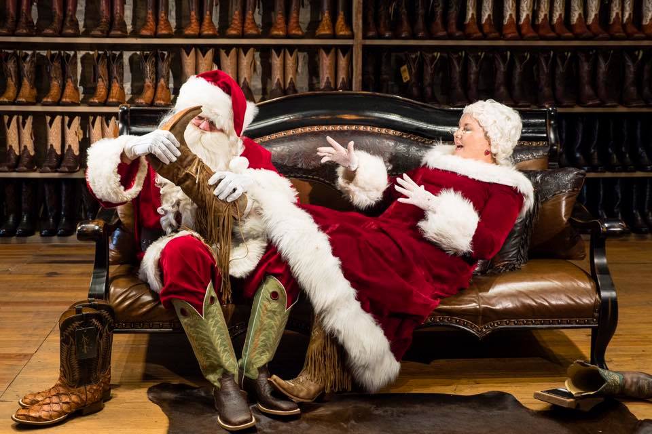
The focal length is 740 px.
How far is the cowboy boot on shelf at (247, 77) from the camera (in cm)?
468.4
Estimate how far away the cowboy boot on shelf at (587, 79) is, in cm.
481.6
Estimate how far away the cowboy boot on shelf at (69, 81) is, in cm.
471.1
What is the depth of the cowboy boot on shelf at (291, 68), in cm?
470.7
